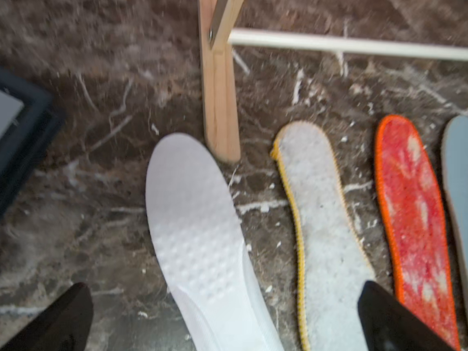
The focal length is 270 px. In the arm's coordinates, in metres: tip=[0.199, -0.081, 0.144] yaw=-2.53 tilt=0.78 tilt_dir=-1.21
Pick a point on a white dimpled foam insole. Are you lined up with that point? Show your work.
White dimpled foam insole: pixel (192, 216)
Spot straight below the gripper: (183, 255)
Gap right in the image ≈ 0.006 m
Gap up in the image ≈ 0.028 m
Image right, in the arm's axes = (cos(yaw), sin(yaw)) = (cos(-2.53), sin(-2.53)) = (-0.819, -0.574)
Image up, in the arm's axes = (-sin(yaw), cos(yaw)) = (0.574, -0.819)
Move = gap right · image right + gap up · image up = 0.006 · (-0.819, -0.574) + 0.028 · (0.574, -0.819) = (0.011, -0.026) m
Goal = tip + move = (0.199, -0.081) + (0.011, -0.026) = (0.210, -0.107) m
Length of the move = √(0.011² + (-0.026)²) = 0.028 m
Lined up (within 0.02 m)? 0.028 ≥ 0.02, so no
